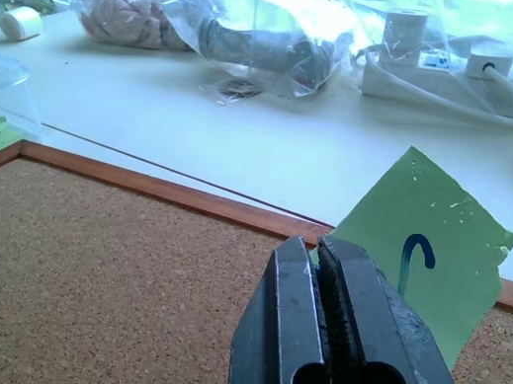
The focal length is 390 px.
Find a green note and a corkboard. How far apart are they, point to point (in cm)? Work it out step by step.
Green note: at (418, 211), depth ≈ 12.1 cm
Corkboard: at (102, 295), depth ≈ 19.4 cm
Gap across the image ≈ 13.5 cm
Depth gap = 19.4 - 12.1 = 7.3 cm
Straight-line distance = √(gap across the image² + depth gap²) = √(13.5² + 7.3²) = 15.3 cm
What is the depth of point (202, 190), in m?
0.271
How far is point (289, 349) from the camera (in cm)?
6.0
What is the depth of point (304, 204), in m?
0.258
